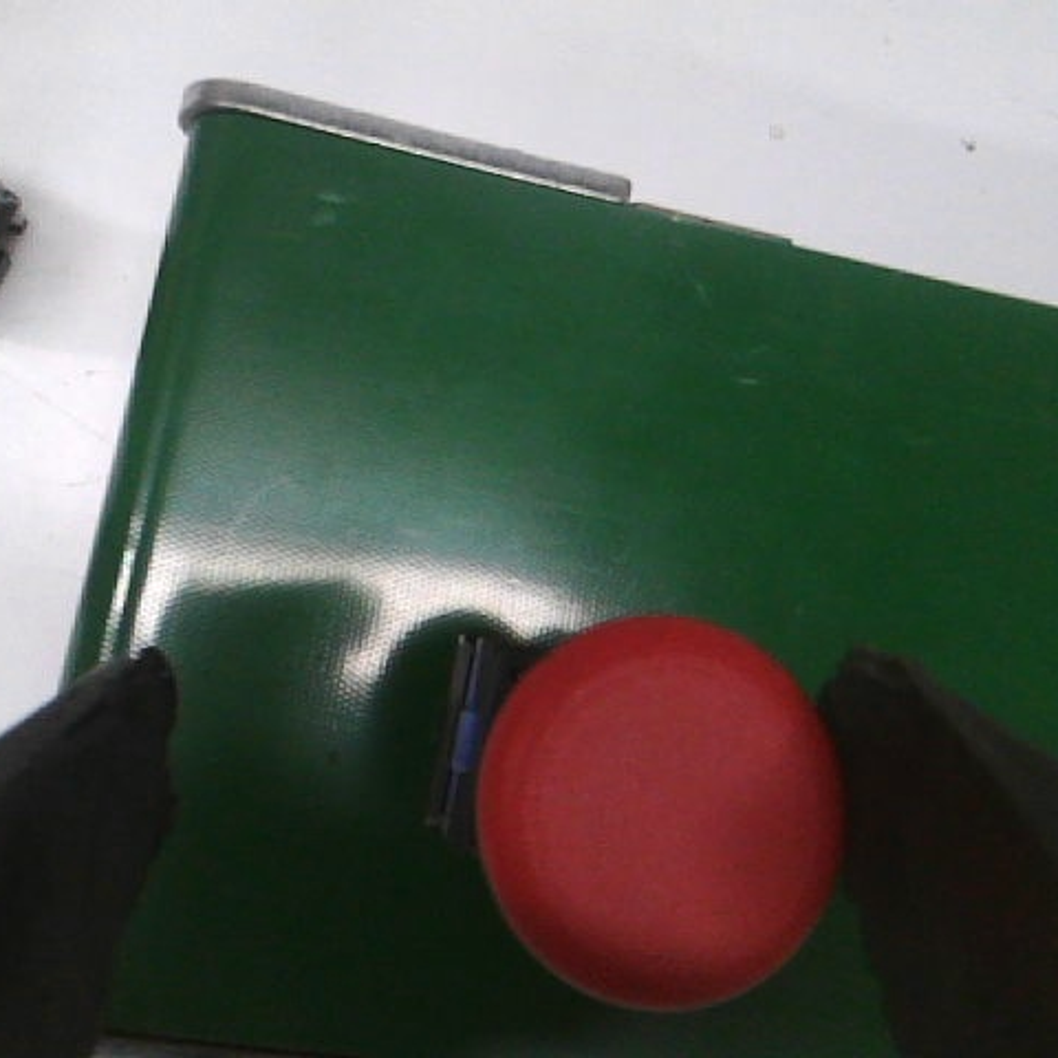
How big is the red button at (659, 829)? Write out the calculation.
Actual span ≈ 3.9 cm
Edge pixels: (659, 618), (659, 1008)
Span in the image = 1008 − 618 = 390 px
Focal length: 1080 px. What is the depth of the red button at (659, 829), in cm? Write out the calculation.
Depth = focal length × actual span / span in the image = 1080 × 3.9 / 390 = 10.8 cm
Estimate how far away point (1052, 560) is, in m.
0.20
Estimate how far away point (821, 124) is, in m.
0.29
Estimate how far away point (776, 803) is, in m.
0.11
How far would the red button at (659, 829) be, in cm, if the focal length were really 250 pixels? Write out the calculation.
Depth = focal length × actual span / span in the image = 250 × 3.9 / 390 = 2.5 cm
